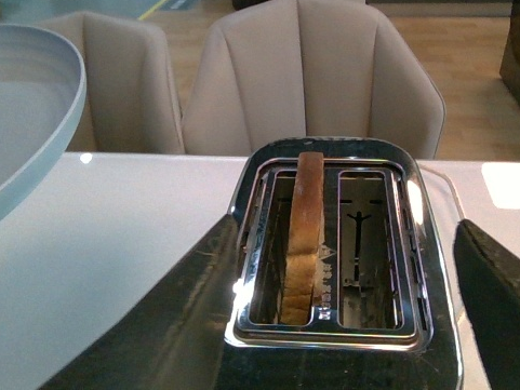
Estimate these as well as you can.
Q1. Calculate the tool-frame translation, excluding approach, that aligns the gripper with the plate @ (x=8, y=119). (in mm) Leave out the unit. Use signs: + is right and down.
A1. -185, 48

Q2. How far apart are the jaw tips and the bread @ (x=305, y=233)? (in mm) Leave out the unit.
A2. 170

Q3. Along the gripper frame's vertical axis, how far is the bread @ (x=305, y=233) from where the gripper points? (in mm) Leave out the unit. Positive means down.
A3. 116

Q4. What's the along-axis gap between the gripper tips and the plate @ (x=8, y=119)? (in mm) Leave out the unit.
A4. 145

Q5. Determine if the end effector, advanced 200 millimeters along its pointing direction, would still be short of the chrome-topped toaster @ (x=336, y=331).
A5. nope

